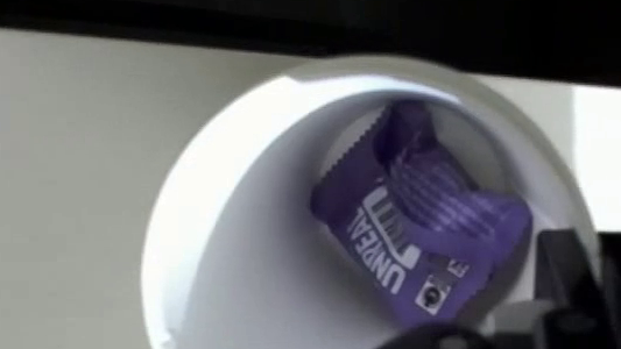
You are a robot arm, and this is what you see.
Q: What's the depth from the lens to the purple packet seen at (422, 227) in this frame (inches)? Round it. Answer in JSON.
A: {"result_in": 9}
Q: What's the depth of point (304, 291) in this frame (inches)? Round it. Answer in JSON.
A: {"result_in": 9}
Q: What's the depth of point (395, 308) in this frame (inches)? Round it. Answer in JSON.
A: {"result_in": 9}
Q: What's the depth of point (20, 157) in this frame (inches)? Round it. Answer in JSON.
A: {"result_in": 10}
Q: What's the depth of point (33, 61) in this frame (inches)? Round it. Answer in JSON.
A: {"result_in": 10}
